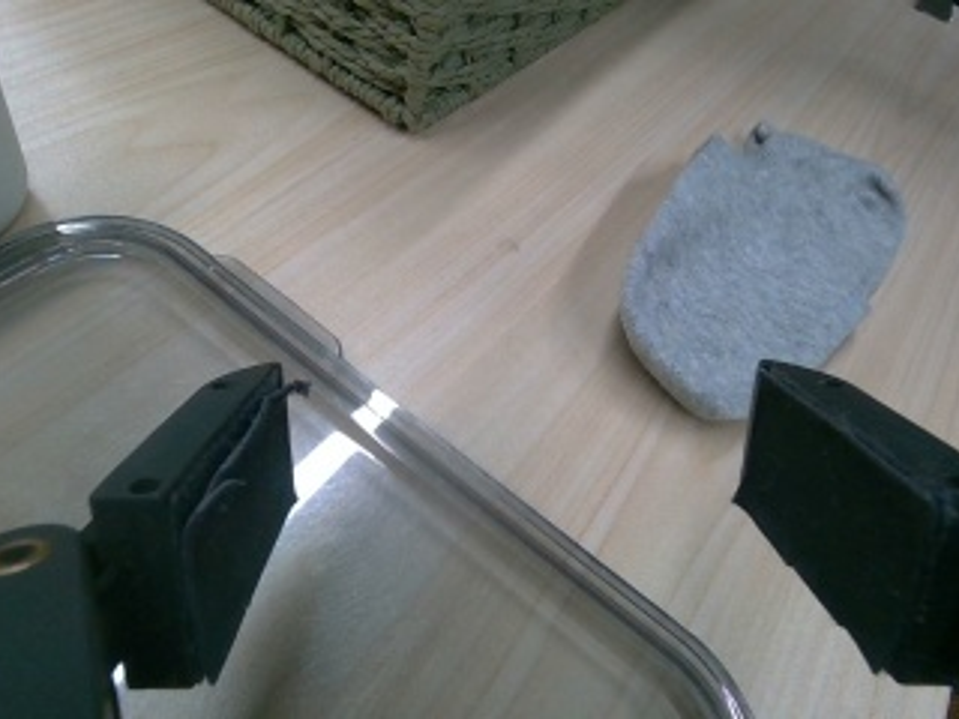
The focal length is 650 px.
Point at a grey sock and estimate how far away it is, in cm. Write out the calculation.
Pixel: (765, 247)
Opposite edges: (660, 212), (849, 329)
Size in pixels = sqrt((849 - 660)**2 + (329 - 212)**2) = 222 px
Physical size ~ 7.1 cm
Depth = focal length * physical size / size in pixels = 650 * 7.1 / 222 = 20.8 cm
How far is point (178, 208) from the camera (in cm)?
17.7
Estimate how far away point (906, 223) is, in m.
0.250
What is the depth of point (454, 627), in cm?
13.1
